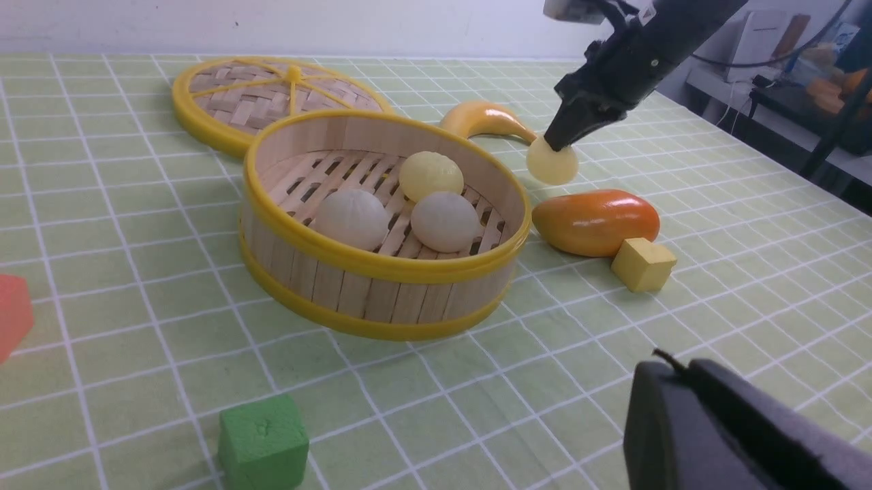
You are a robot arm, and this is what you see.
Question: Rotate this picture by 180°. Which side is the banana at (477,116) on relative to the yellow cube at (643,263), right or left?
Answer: right

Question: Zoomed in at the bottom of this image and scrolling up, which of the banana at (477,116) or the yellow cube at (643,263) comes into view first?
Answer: the yellow cube

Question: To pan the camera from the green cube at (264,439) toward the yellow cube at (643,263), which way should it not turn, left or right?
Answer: left

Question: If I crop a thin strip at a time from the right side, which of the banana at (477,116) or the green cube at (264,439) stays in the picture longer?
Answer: the green cube

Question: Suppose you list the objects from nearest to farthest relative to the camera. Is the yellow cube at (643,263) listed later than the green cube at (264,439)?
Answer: yes

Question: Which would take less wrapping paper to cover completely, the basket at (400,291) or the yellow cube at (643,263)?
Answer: the yellow cube

